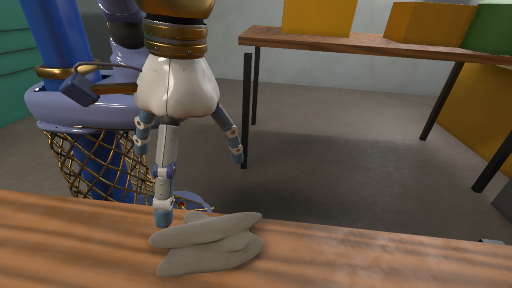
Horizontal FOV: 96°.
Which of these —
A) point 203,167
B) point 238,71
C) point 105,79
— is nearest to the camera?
point 105,79

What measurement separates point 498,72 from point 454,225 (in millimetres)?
1707

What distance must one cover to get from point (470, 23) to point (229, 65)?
316.1 centimetres

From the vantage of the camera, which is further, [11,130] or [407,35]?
[11,130]

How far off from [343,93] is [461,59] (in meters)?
2.472

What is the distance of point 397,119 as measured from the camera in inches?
118.15

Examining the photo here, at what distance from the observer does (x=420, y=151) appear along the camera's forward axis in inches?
92.01

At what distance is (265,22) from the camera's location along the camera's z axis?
361.1cm

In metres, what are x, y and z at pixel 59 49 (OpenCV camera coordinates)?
(-0.556, -0.267, 0.660)

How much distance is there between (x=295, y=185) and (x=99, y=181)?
128.1 centimetres

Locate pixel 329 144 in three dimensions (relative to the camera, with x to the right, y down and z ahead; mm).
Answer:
(740, 5, 2351)

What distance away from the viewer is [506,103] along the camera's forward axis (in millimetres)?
2109

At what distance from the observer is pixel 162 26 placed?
0.201 m

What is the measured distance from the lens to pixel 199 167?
75.07 inches

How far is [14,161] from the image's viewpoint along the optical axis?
183.5 centimetres

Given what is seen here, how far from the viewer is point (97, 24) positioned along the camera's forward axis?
3842mm

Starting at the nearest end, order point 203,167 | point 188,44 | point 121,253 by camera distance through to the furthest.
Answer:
point 188,44 < point 121,253 < point 203,167

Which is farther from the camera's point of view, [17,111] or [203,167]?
[17,111]

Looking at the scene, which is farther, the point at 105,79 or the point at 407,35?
the point at 407,35

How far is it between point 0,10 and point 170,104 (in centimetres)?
321.0

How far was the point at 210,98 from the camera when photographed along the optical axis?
0.242 meters

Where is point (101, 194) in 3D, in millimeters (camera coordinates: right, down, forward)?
(-564, 184, 852)

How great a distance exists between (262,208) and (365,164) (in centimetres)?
109.6
